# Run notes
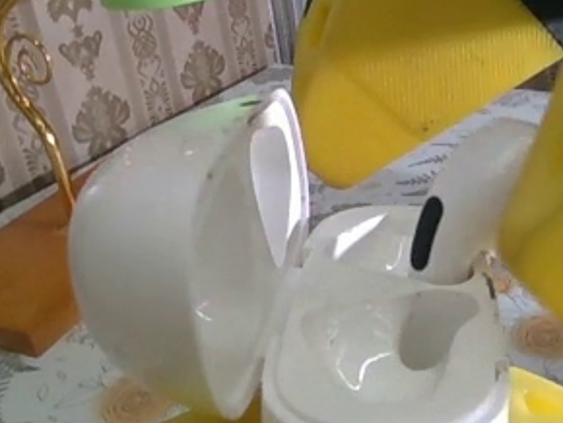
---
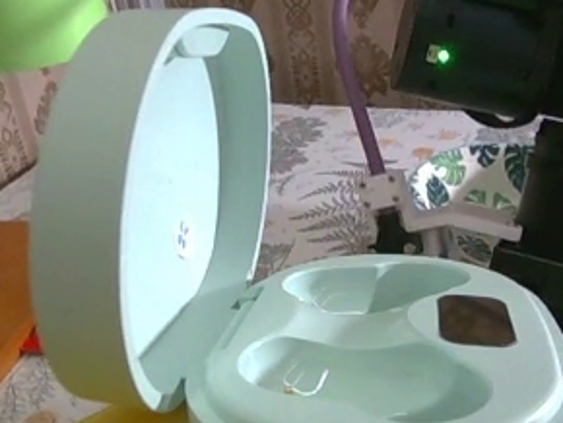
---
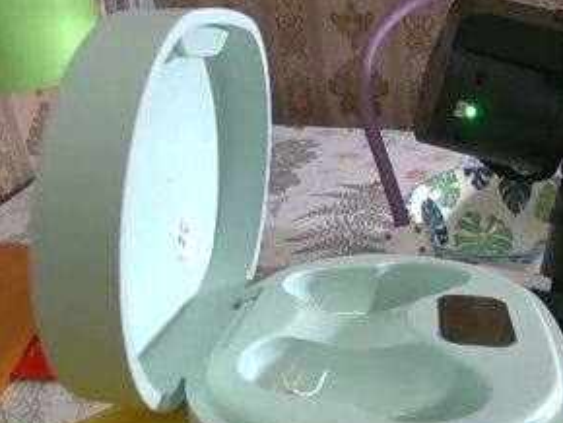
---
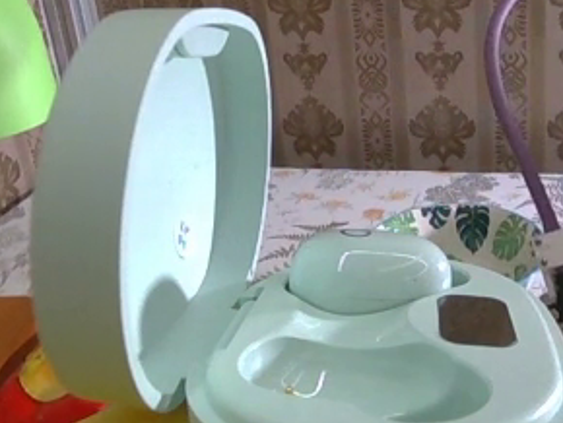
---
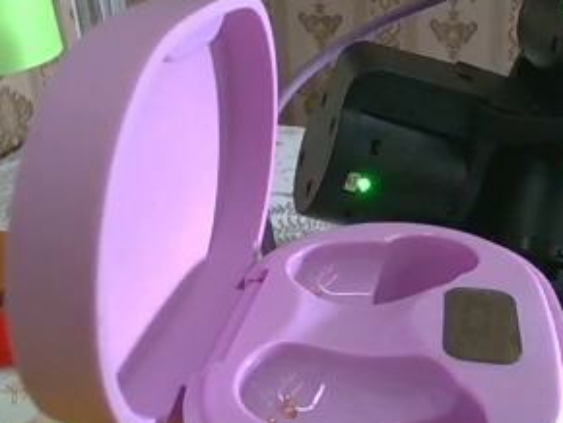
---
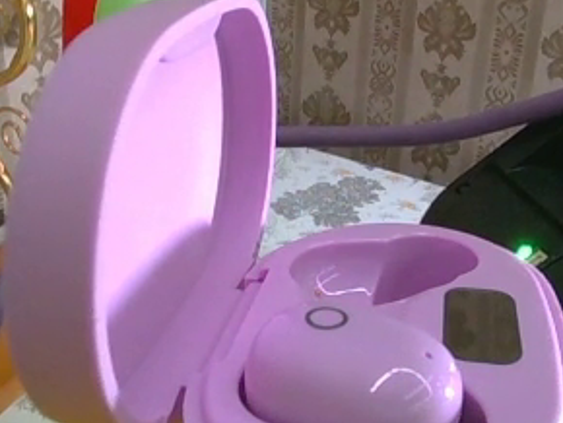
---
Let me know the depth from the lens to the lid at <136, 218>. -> 8.3 cm, roughly.
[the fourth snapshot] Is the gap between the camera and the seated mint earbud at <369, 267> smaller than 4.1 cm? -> No
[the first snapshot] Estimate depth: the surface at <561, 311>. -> Approximately 7.1 cm.
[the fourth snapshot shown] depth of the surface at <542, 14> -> I'd estimate 68.3 cm.
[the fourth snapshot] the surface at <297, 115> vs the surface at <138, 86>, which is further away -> That would be the surface at <297, 115>.
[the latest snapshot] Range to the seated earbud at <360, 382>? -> I'd estimate 6.8 cm.
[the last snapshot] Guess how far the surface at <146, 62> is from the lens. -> 6.4 cm or so.
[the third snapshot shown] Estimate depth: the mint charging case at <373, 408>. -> 7.8 cm or so.
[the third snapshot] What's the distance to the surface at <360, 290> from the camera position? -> It's about 10.5 cm away.
